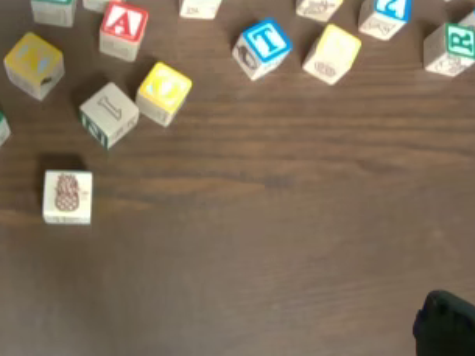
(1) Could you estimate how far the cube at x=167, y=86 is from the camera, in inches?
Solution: I'd say 14.2 in.
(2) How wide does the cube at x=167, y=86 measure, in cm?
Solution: Best guess: 3.2 cm.
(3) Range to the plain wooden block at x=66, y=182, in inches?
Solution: Depth: 12.9 in.
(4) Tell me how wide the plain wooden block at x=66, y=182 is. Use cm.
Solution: Approximately 3.0 cm.
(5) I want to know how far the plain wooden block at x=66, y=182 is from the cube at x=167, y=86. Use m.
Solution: I get 0.098 m.
